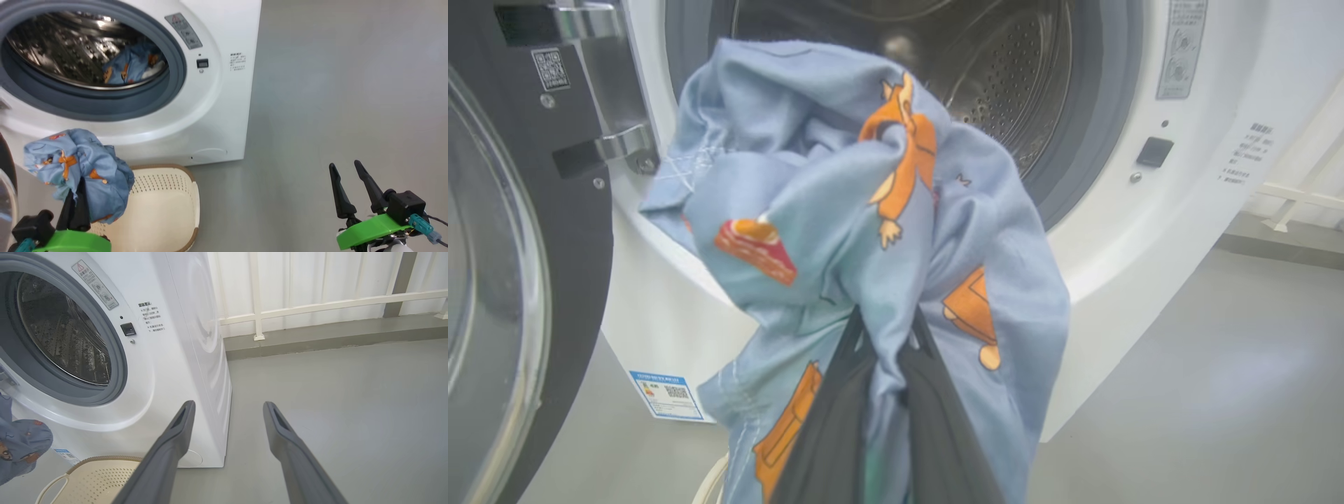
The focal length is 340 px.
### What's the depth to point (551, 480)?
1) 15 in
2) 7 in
1

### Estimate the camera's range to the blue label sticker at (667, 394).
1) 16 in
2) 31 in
1

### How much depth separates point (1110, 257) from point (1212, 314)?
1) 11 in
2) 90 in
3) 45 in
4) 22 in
4

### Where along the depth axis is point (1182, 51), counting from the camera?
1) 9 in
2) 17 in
1

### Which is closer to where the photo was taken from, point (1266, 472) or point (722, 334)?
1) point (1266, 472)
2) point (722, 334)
2

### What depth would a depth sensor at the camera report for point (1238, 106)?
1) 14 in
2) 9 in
2

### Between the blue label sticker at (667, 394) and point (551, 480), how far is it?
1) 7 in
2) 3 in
1

